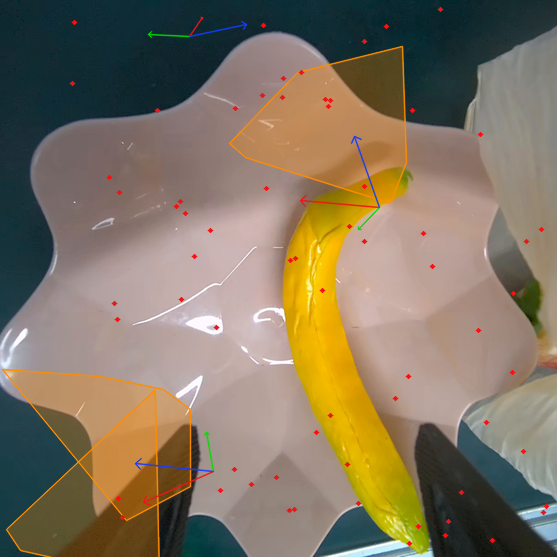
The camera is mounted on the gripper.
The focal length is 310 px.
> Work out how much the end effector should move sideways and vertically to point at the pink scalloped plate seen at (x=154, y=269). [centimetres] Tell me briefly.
That's 8.4 cm left and 1.0 cm up.
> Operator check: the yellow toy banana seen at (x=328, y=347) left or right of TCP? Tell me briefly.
Pretty sure it's right.
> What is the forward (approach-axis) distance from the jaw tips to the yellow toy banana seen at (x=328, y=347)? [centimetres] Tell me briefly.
Around 8.5 cm forward.
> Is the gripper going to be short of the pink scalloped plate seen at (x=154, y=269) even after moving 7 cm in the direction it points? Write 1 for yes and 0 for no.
1
